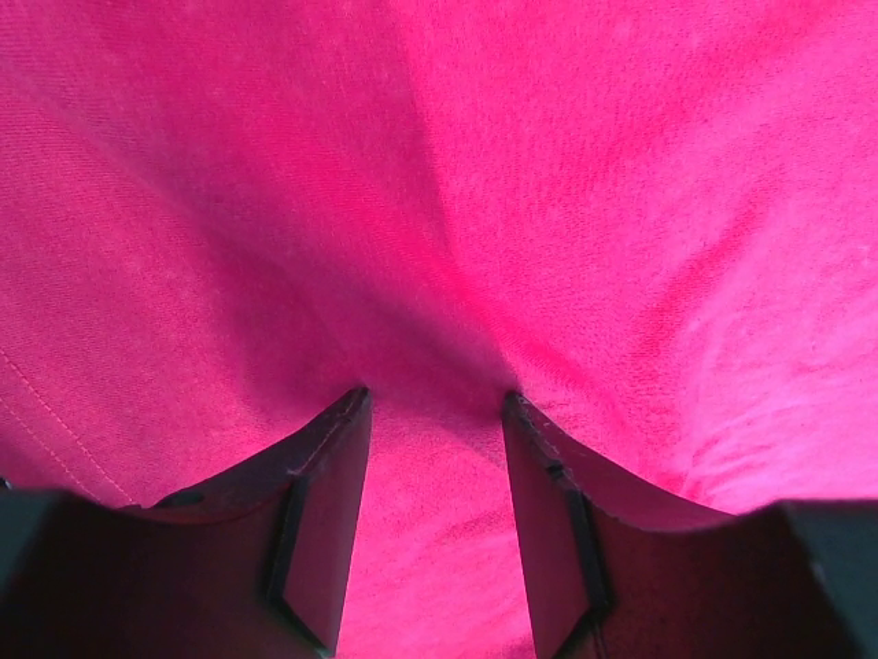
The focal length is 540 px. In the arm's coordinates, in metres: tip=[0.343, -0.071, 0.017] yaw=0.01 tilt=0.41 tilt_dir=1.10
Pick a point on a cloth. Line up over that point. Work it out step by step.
Cloth: at (601, 209)
Going straight down, the gripper lands at: (431, 396)
Offset right in the picture ≈ 0.042 m
Offset up in the picture ≈ 0.053 m
Picture right, in the arm's axes = (cos(yaw), sin(yaw)) = (cos(0.01), sin(0.01)) = (1.000, 0.010)
Picture up, in the arm's axes = (-sin(yaw), cos(yaw)) = (-0.010, 1.000)
Move = offset right × picture right + offset up × picture up = 0.042 × (1.000, 0.010) + 0.053 × (-0.010, 1.000) = (0.041, 0.053) m
New position = tip + move = (0.343, -0.071) + (0.041, 0.053) = (0.384, -0.018) m
Length of the move = √(0.041² + 0.053²) = 0.067 m
Lined up before the move (within 0.02 m)? 0.067 ≥ 0.02, so no
